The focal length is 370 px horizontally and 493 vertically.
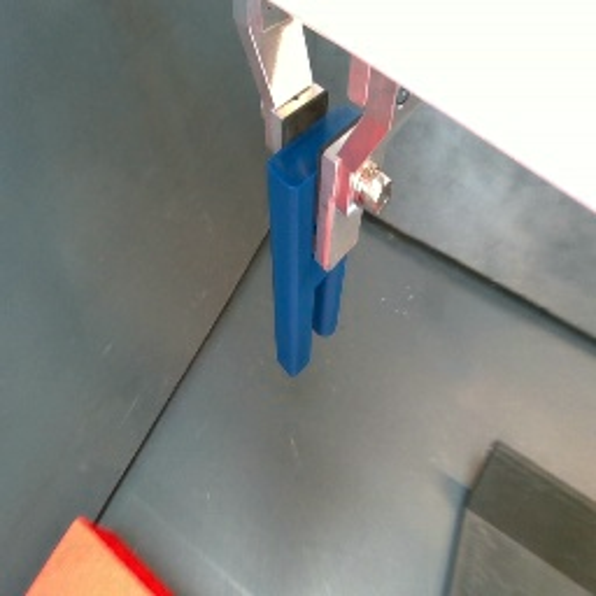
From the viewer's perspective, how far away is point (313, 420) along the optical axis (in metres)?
0.268

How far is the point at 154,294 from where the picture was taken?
0.838 ft

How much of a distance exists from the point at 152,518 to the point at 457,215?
297mm

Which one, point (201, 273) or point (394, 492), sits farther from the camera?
point (201, 273)

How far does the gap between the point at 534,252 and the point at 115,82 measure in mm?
333

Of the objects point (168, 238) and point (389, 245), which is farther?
point (389, 245)

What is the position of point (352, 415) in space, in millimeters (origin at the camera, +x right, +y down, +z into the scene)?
(46, 64, 270)

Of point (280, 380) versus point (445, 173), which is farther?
point (445, 173)

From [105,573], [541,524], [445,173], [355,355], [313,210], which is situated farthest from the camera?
[445,173]

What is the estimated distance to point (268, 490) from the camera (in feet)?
0.810

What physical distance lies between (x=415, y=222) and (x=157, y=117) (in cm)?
22.4

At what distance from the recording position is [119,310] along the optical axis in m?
0.239

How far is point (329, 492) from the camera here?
0.248 m

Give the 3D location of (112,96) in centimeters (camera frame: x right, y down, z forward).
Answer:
(-11.6, -10.0, 23.6)

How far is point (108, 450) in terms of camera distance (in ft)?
0.766

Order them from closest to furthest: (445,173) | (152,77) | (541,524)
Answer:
(541,524)
(152,77)
(445,173)

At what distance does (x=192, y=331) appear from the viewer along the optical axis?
275mm

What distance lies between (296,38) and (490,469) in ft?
0.726

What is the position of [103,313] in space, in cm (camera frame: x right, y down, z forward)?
(-12.0, 0.6, 23.2)

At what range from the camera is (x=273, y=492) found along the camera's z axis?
24.7cm

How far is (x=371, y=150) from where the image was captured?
10.4 cm

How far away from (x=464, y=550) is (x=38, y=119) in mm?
326

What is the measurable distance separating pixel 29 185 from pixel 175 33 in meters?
0.131
